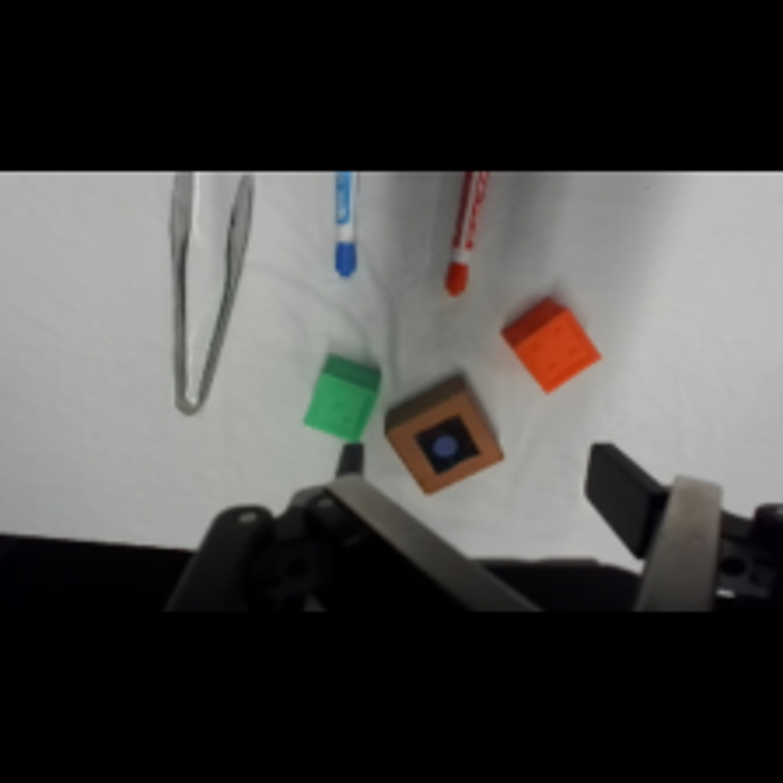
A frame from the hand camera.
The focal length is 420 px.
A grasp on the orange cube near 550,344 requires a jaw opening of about 5.6 centimeters.
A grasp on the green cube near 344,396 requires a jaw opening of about 5.7 centimeters.
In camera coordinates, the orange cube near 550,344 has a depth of 37.0 centimeters.
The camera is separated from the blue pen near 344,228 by 36.8 centimeters.
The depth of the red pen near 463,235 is 36.4 centimeters.
